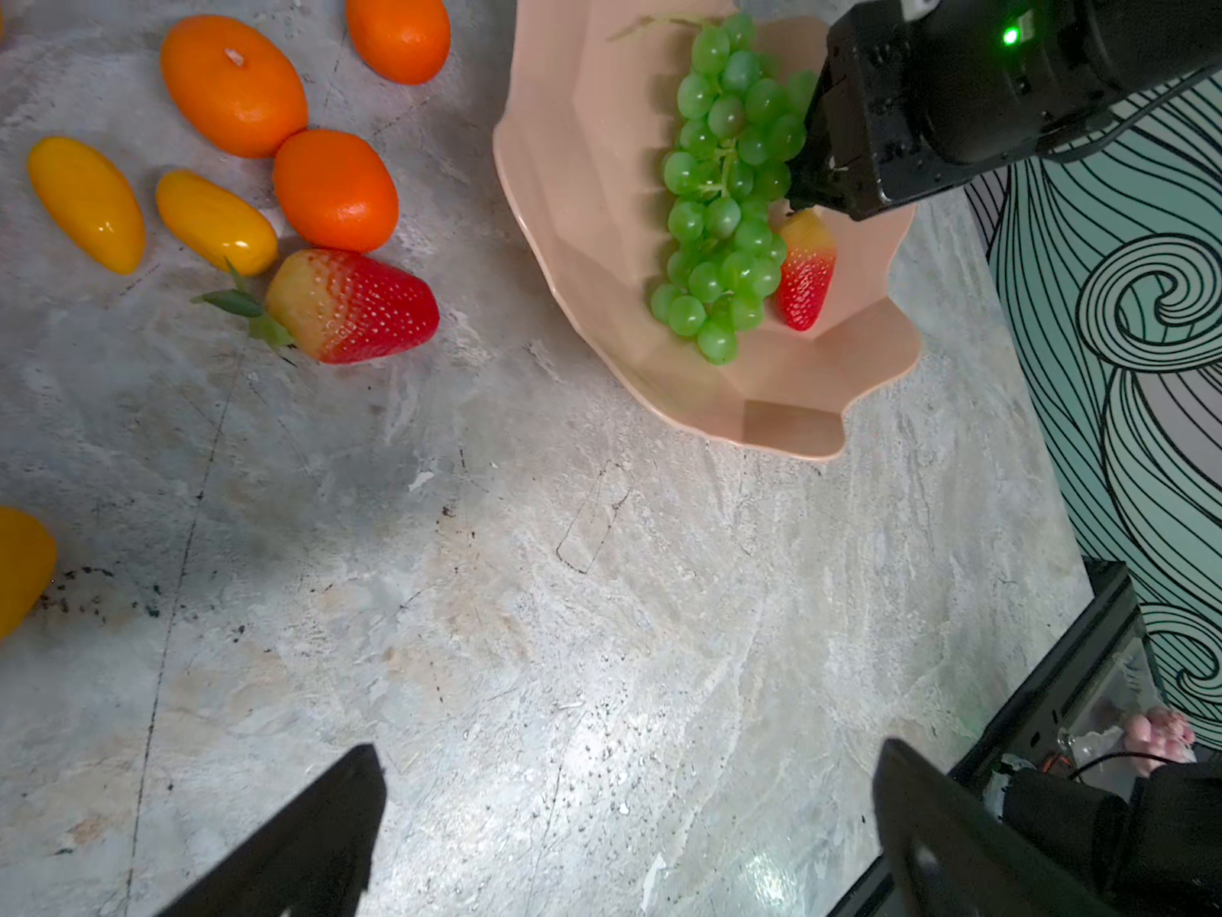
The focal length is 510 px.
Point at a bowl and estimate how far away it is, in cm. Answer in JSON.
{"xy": [588, 125], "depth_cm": 25.9}
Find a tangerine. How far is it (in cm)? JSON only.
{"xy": [333, 183], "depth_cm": 19.1}
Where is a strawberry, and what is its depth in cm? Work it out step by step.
Location: (353, 310)
Edge pixels: (303, 352), (336, 251)
Size in pixels = √((336 − 303)² + (352 − 251)²) = 106 px
Real size ≈ 3.7 cm
Depth = focal length × real size ÷ size in pixels = 510 × 3.7 ÷ 106 = 17.8 cm
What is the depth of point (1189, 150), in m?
0.412
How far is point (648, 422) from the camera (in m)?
0.275
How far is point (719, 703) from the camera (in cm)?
27.2
